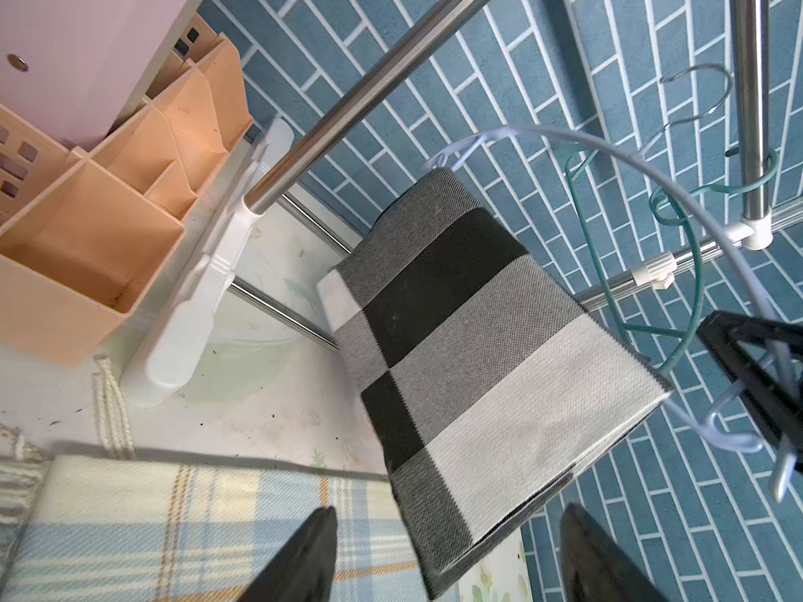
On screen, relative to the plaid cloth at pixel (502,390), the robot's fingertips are lower.
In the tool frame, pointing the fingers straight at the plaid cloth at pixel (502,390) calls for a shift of 5 cm right and 10 cm down.
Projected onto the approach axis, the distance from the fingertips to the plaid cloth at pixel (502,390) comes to 17 cm.
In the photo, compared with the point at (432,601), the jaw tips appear higher.
